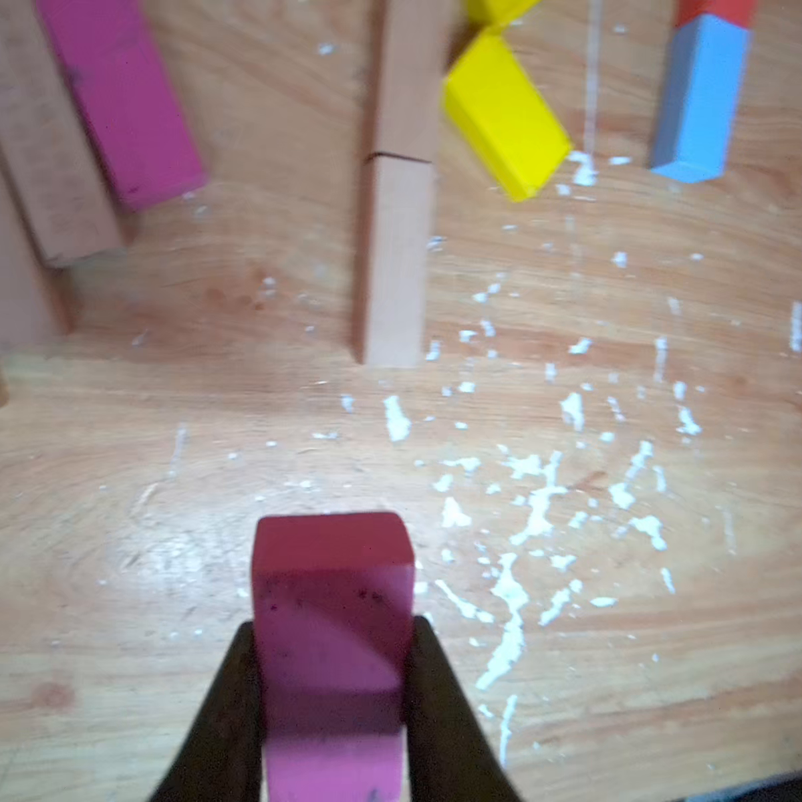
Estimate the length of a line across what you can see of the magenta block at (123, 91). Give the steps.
True span ~ 2.9 cm
Endpoints: (80, 109), (166, 74)
Span in pixels = sqrt((166 - 80)**2 + (109 - 74)**2) = 93 px
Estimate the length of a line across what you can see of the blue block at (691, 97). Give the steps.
True span ~ 3.3 cm
Endpoints: (663, 92), (735, 105)
Span in pixels = sqrt((735 - 663)**2 + (105 - 92)**2) = 73 px
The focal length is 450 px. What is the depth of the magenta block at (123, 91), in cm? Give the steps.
Distance = focal length * true span / span in pixels = 450 * 2.9 / 93 = 14.0 cm
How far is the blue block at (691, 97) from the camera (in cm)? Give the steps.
Distance = focal length * true span / span in pixels = 450 * 3.3 / 73 = 20.3 cm
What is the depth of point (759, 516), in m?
0.278
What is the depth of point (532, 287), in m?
0.211
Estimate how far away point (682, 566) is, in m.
0.265
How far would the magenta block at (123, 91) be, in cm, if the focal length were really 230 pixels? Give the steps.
Distance = focal length * true span / span in pixels = 230 * 2.9 / 93 = 7.2 cm
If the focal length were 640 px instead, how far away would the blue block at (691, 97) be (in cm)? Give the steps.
Distance = focal length * true span / span in pixels = 640 * 3.3 / 73 = 28.9 cm
